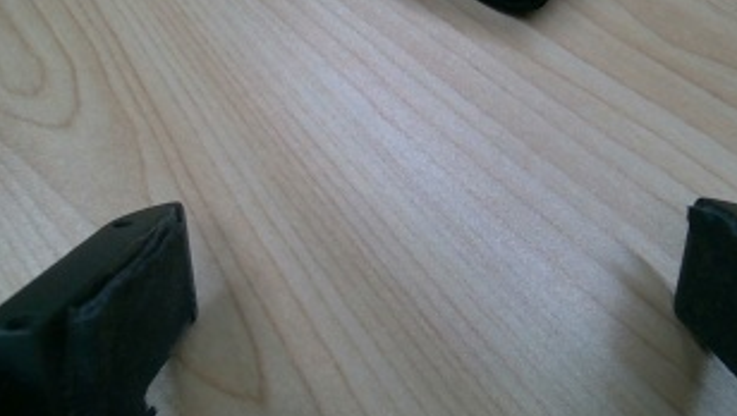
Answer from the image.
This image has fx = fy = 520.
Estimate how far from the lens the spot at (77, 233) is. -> ~10.6 cm
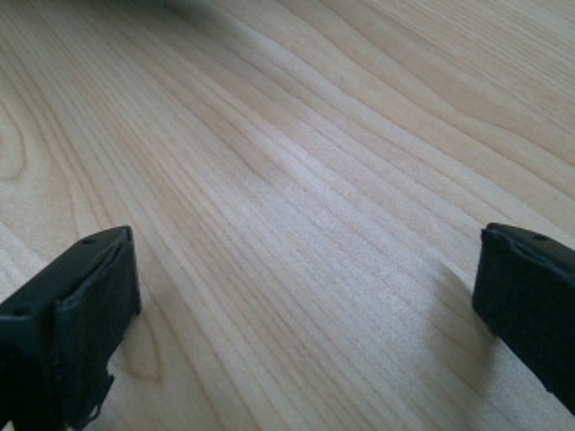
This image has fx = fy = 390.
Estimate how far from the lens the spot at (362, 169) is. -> ~11.9 cm
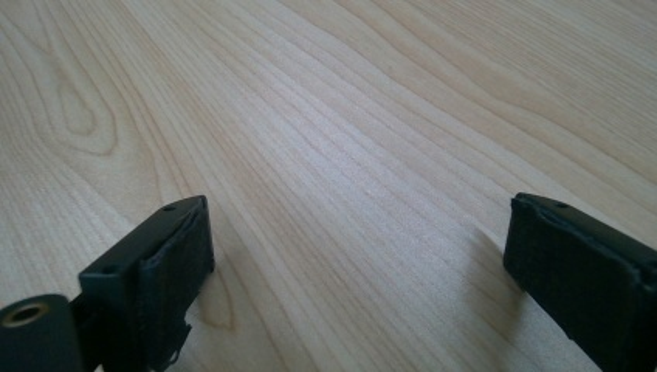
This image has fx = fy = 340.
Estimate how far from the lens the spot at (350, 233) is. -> ~10.3 cm
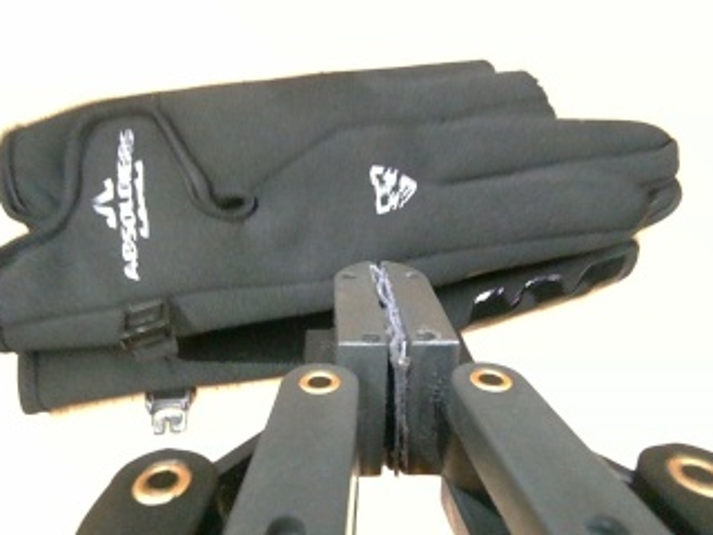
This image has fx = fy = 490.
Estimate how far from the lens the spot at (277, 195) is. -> ~15.3 cm
